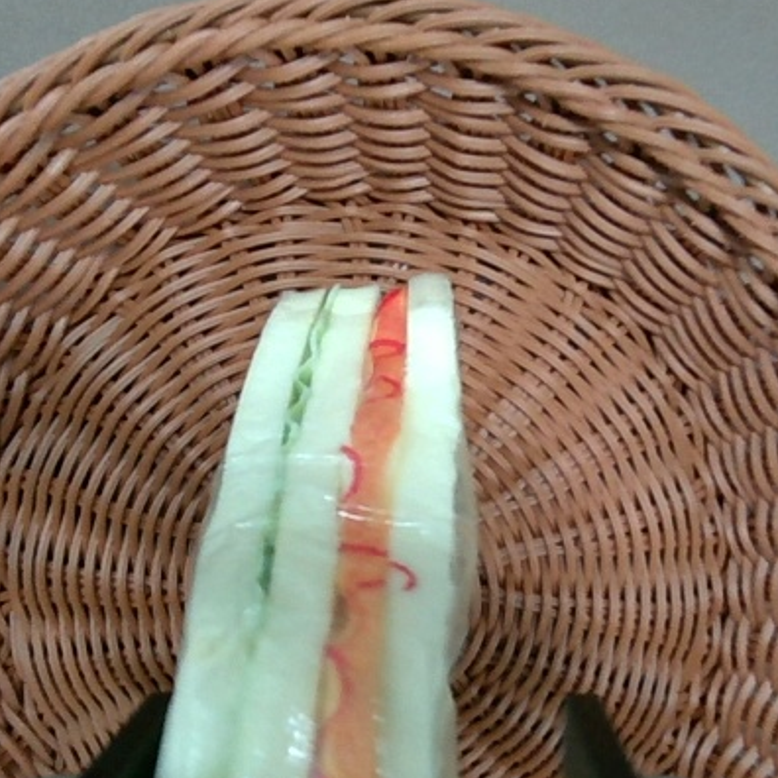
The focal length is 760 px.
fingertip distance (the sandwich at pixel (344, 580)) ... 1.5 inches
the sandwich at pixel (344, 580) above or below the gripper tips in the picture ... above
